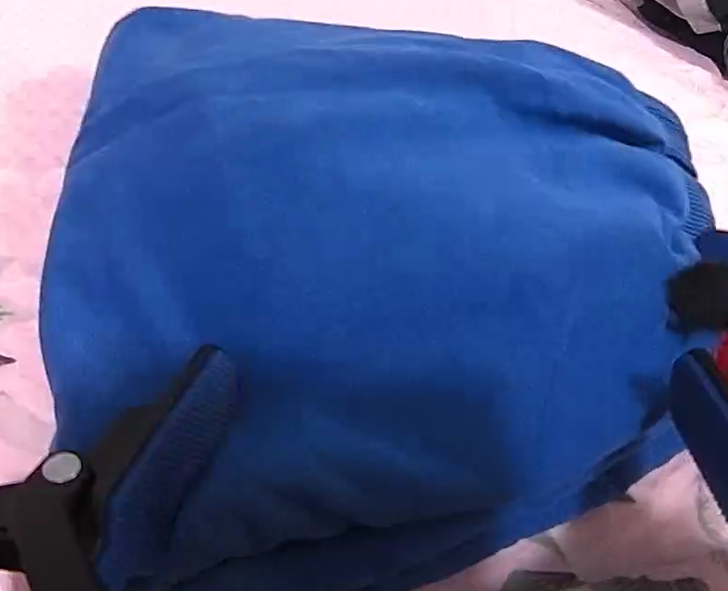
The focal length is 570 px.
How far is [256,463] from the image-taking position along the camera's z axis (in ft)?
0.341

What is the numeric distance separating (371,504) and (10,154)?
172mm

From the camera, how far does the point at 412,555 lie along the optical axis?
11.1 cm

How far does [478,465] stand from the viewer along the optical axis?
0.111 m

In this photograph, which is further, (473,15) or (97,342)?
(473,15)

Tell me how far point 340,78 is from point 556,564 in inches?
5.43

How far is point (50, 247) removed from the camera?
5.17 inches

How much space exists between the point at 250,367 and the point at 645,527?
0.104 meters

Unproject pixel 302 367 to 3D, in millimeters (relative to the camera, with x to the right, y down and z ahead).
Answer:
(-12, 15, 113)

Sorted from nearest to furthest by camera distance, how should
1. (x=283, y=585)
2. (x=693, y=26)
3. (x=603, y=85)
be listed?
(x=283, y=585) → (x=603, y=85) → (x=693, y=26)

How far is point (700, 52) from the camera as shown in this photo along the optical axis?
0.576 meters

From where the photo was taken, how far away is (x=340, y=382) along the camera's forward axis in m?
0.113

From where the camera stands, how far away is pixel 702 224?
16.5 centimetres

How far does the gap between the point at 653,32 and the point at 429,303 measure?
2.143 ft

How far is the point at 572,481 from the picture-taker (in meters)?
0.120

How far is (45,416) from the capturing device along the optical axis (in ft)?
0.395

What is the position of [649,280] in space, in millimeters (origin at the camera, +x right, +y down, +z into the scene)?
(73, -2, 134)

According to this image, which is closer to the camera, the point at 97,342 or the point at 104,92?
the point at 97,342

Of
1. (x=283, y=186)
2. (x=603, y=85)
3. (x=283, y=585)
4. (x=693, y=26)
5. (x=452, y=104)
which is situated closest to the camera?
(x=283, y=585)

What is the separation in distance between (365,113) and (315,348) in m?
0.063

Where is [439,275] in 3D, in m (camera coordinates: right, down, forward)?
(0.016, -0.004, 0.120)

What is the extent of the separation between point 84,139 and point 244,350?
8.8cm
